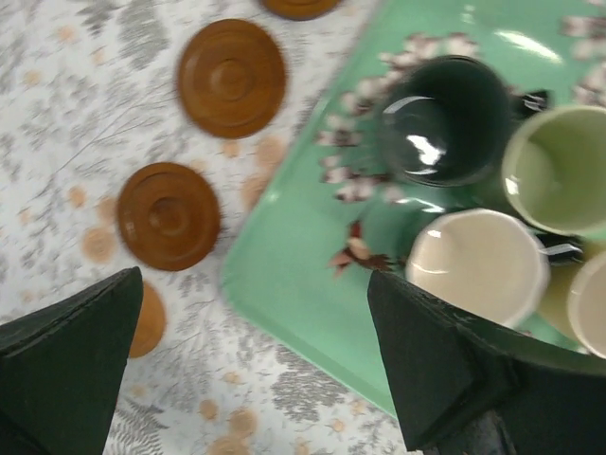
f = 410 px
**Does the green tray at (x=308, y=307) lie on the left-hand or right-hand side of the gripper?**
Right

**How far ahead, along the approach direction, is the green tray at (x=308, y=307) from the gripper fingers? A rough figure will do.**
Approx. 119 mm

